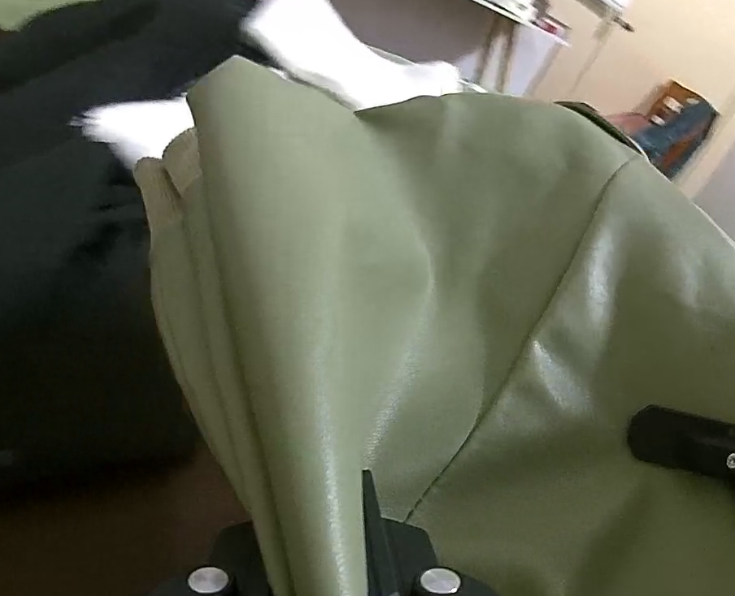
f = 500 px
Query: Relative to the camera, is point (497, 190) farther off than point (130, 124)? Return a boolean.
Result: False
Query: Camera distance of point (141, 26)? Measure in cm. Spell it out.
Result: Fifty-one centimetres
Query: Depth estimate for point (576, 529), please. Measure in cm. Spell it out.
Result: Fifteen centimetres
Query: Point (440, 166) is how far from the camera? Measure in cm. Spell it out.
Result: Twenty centimetres
